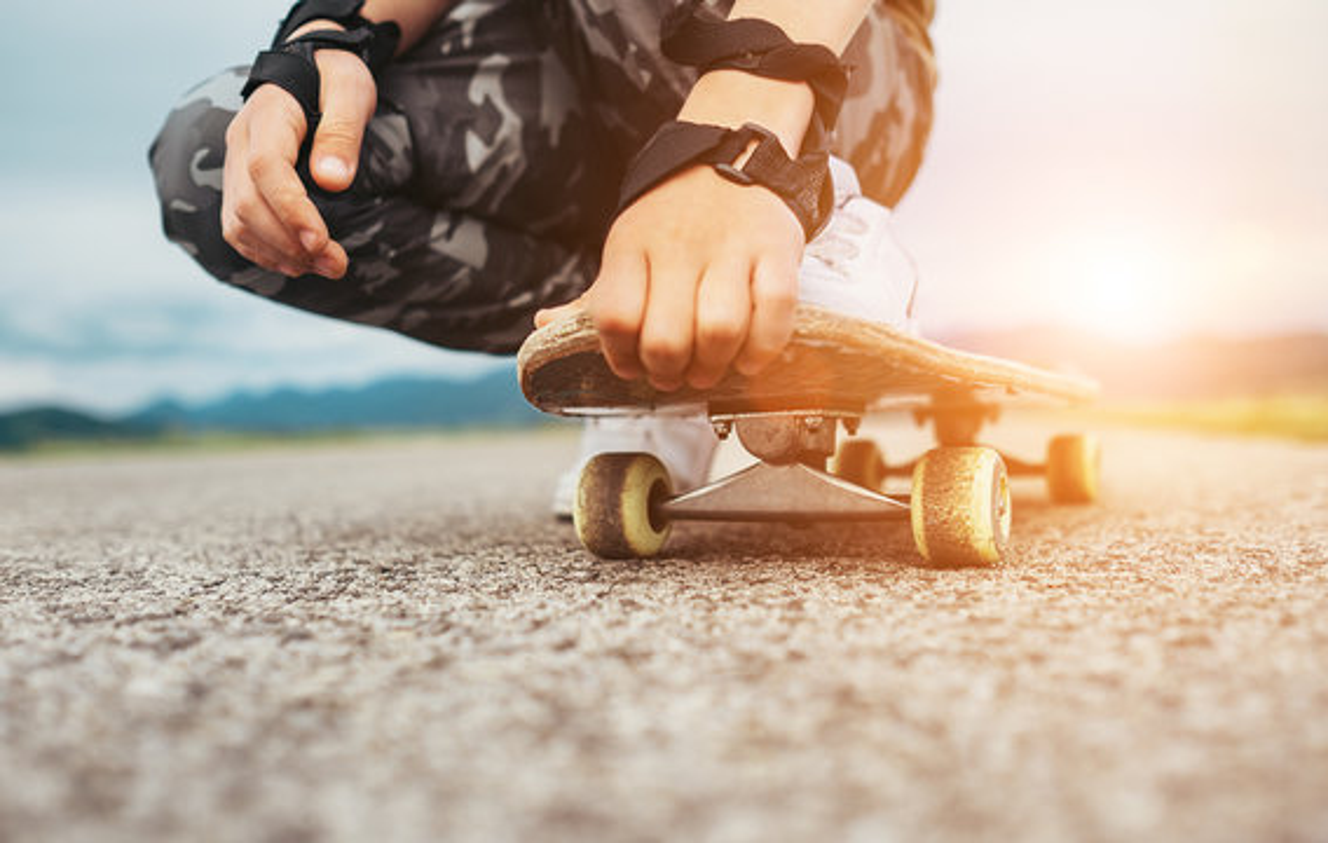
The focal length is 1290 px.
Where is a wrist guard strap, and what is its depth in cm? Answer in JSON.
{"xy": [722, 155], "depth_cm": 54.7}
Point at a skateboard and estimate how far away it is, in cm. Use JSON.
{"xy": [813, 441], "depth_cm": 66.1}
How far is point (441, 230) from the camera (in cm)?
85.4
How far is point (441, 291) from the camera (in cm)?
86.7
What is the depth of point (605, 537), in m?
0.668
